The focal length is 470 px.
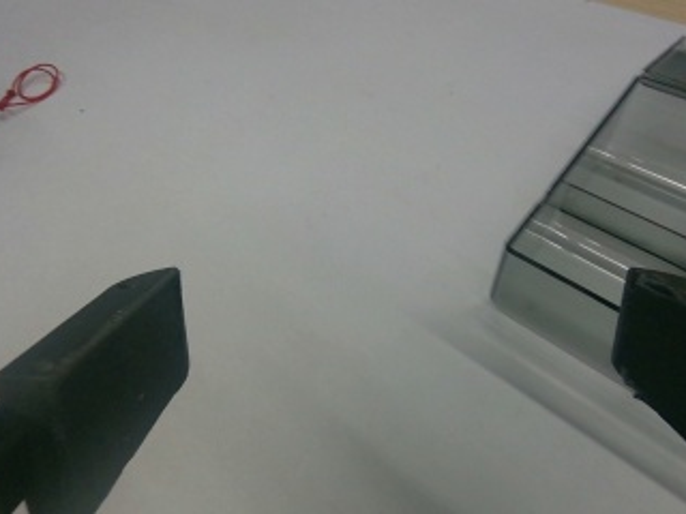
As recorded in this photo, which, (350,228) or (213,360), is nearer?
(213,360)

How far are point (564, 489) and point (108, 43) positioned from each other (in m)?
0.383

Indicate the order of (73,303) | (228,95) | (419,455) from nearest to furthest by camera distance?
1. (419,455)
2. (73,303)
3. (228,95)

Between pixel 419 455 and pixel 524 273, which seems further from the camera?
pixel 524 273

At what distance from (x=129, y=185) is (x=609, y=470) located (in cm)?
24.7

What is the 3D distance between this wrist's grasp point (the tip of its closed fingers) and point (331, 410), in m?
0.077

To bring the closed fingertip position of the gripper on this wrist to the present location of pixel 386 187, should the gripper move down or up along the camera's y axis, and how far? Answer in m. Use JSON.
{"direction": "up", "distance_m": 0.041}

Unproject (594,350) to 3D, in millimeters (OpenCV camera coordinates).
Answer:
(93, 34, 168)

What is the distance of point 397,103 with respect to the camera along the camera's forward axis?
10.74 inches

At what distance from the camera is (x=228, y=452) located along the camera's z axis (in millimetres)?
163

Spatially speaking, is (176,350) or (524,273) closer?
(176,350)

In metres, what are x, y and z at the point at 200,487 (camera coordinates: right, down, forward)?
(-0.048, 0.077, 0.157)

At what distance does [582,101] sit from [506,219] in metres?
0.106

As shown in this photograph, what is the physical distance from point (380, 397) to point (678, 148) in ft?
0.597

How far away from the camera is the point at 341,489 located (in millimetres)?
153

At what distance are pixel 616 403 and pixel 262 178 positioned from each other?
18.6 centimetres

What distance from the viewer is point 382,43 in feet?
1.026

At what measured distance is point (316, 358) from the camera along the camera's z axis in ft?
0.596

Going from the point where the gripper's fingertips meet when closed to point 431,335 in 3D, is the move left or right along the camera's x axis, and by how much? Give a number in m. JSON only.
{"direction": "right", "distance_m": 0.023}

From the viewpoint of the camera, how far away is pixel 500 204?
222 millimetres

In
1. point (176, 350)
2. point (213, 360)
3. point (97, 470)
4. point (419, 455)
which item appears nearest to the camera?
point (97, 470)

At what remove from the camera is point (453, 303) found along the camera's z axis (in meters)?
0.192

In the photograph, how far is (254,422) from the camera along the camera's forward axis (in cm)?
16.8

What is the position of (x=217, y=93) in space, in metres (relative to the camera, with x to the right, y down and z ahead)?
(-0.078, -0.102, 0.292)

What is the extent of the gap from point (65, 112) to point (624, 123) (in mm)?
316

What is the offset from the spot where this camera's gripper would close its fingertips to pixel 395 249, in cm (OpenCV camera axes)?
(1.2, -1.0, 9.8)

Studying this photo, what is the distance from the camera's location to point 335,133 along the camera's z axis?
0.261m
